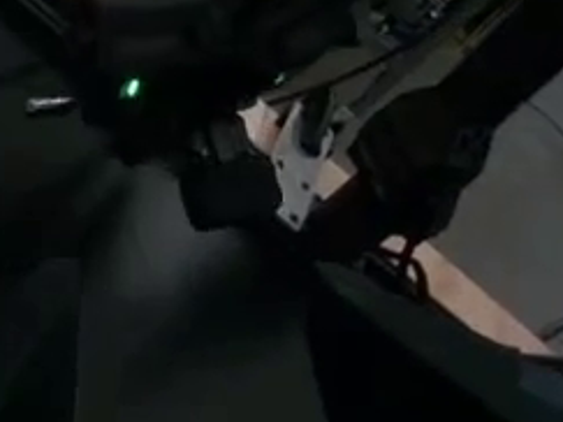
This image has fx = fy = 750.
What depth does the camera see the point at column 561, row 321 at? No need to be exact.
2786 mm

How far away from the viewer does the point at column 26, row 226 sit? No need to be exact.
465 mm

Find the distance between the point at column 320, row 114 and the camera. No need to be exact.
762 mm

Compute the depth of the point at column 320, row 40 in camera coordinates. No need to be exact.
394 mm

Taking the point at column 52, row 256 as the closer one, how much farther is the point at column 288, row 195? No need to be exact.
191 mm

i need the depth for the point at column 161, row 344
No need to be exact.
485 mm

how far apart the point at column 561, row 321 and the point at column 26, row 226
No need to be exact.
2581 mm

